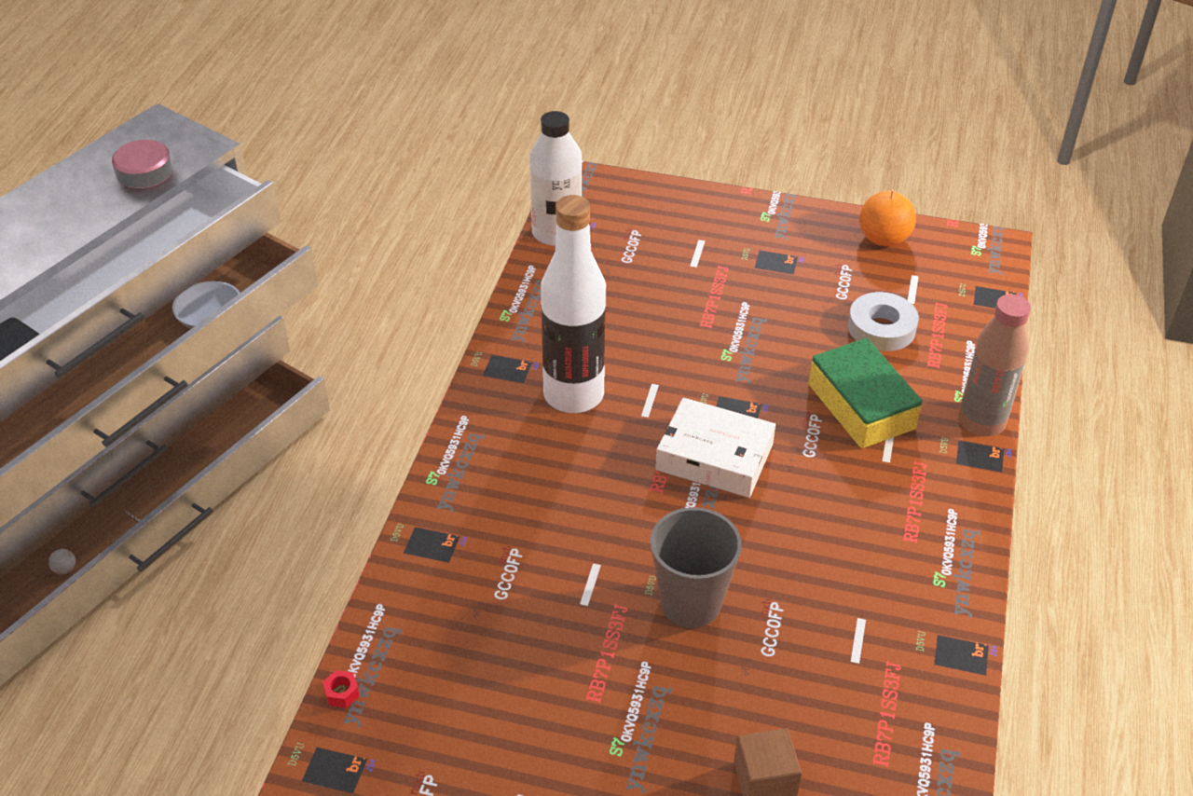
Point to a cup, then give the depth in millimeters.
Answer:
(693, 554), 1258 millimeters

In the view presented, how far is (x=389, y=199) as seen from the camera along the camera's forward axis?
3.006 m

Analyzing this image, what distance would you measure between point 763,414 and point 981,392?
207mm

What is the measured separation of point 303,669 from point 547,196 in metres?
0.970

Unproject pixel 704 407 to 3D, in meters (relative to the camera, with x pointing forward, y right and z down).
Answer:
(1.388, 0.103, 0.009)

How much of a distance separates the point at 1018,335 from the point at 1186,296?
4.893 feet

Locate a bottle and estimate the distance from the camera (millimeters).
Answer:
(573, 314), 1332 millimeters

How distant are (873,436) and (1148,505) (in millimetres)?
1245

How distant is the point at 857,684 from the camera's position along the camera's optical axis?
47.41 inches

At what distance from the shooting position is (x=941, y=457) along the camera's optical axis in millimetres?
1385

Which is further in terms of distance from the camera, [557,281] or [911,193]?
[911,193]

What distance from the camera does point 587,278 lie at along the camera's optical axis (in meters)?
1.318

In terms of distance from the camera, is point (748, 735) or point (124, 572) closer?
point (748, 735)

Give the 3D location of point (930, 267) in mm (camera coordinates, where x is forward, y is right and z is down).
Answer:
(1583, 363, -141)

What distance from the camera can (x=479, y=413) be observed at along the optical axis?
1.422m

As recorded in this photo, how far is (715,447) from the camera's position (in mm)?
1352

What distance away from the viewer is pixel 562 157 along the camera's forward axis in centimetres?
153.0

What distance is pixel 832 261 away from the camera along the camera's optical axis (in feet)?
5.214
